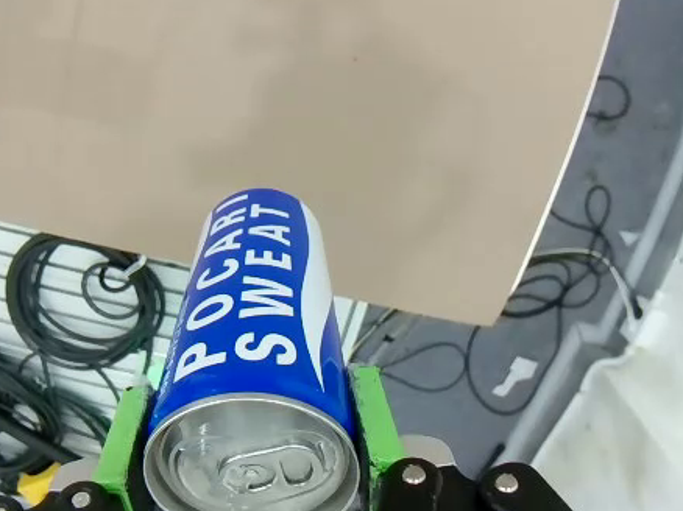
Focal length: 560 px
please estimate depth for the point at (527, 345)
a: 102.4cm b: 165.0cm
b: 165.0cm
please estimate depth for the point at (130, 91)
a: 122.5cm b: 67.5cm c: 37.2cm
c: 37.2cm
please estimate depth for the point at (410, 303)
a: 47.0cm b: 25.8cm
a: 47.0cm
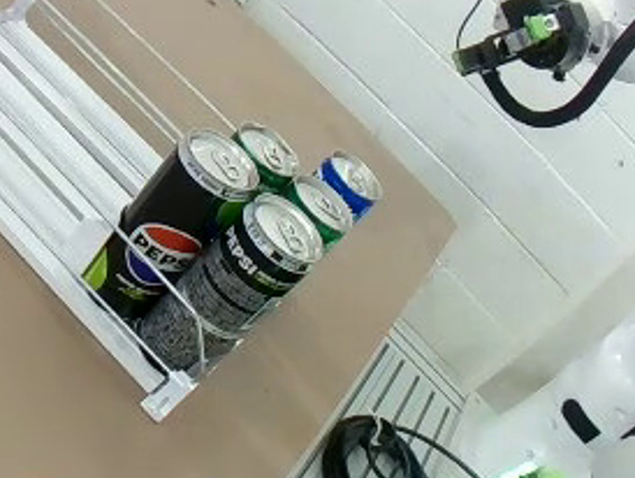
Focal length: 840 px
please estimate depth for the point at (626, 337)
a: 92.7cm b: 61.4cm
a: 92.7cm
please estimate depth for the point at (28, 154)
a: 61.7cm b: 124.9cm
a: 61.7cm
please estimate depth for the point at (427, 172)
a: 136.4cm b: 58.3cm c: 89.2cm d: 208.6cm
d: 208.6cm
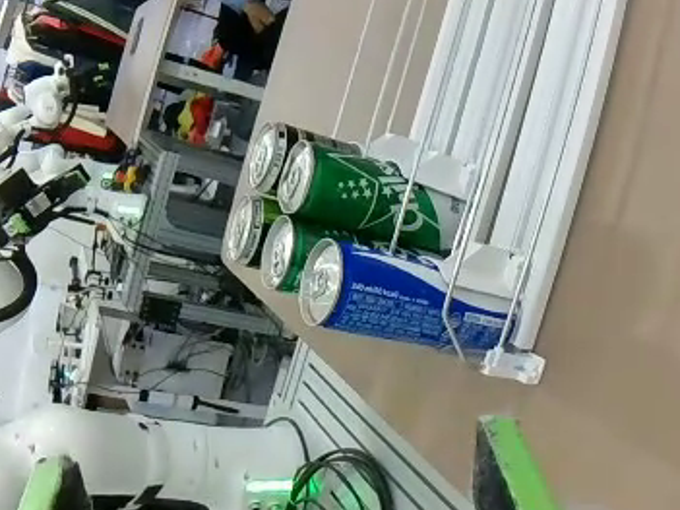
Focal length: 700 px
please estimate depth for the point at (622, 121)
a: 40.4cm b: 77.8cm
a: 40.4cm
please estimate depth for the point at (30, 342)
a: 281.3cm b: 89.7cm c: 498.0cm d: 158.9cm
a: 281.3cm
please estimate depth for the point at (434, 82)
a: 59.7cm b: 183.8cm c: 104.7cm d: 34.0cm
a: 59.7cm
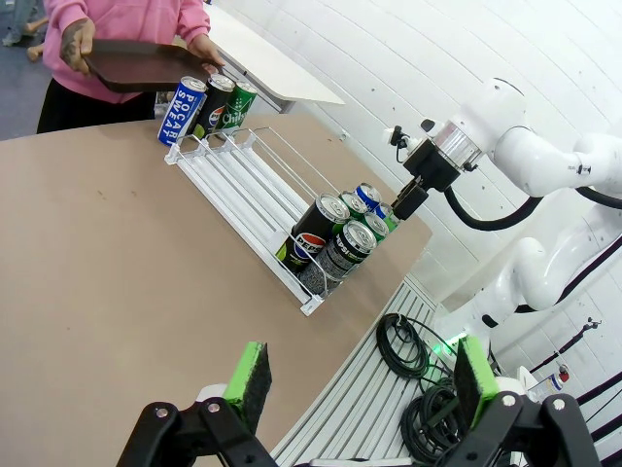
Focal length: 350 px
please estimate depth for the point at (106, 293)
a: 129.5cm b: 20.0cm c: 37.3cm d: 69.5cm
c: 37.3cm
please estimate depth for the point at (294, 417)
a: 85.8cm b: 41.0cm
b: 41.0cm
please estimate depth for the point at (507, 340)
a: 189.9cm b: 89.7cm
a: 189.9cm
